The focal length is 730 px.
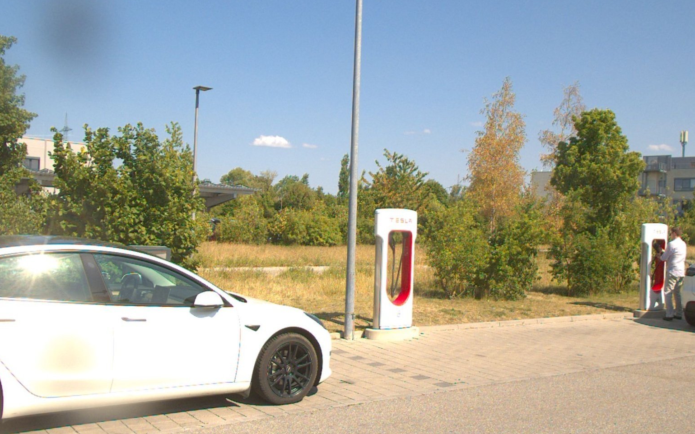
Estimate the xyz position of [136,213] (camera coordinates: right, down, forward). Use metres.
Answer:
(-3.07, -0.05, 10.56)

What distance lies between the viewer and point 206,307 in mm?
6207

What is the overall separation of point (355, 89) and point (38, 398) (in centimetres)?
625

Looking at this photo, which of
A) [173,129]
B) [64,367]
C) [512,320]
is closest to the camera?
[64,367]

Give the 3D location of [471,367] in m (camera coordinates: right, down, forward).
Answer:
(1.49, 1.72, 8.74)

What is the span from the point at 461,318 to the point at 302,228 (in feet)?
78.5

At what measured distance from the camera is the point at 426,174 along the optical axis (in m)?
42.1

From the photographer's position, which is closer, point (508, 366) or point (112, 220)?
point (508, 366)

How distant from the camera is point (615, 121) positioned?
24.1 m

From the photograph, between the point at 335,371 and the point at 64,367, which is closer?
the point at 64,367

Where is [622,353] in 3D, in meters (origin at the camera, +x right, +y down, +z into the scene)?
(3.89, 1.84, 10.36)

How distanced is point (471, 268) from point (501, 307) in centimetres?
103

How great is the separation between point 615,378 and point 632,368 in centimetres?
77

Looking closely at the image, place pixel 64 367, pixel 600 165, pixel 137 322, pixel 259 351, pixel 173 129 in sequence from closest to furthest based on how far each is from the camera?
pixel 64 367, pixel 137 322, pixel 259 351, pixel 600 165, pixel 173 129

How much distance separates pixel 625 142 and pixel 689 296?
467 inches

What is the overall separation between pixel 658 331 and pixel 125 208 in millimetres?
9109

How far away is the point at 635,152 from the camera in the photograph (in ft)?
81.7

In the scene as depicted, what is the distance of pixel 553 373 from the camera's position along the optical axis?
868 centimetres

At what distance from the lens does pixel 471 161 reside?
1432 inches

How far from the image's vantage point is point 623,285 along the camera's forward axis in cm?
1850

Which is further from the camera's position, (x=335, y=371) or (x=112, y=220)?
(x=112, y=220)

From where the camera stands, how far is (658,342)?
1153 centimetres

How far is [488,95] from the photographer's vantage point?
39.7 m
